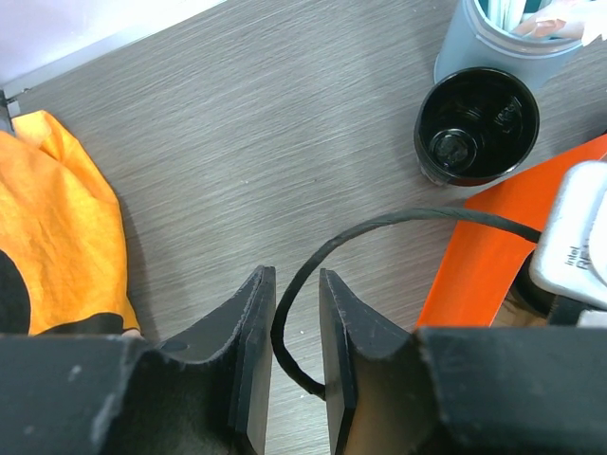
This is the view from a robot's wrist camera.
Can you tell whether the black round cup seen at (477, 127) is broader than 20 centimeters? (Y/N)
N
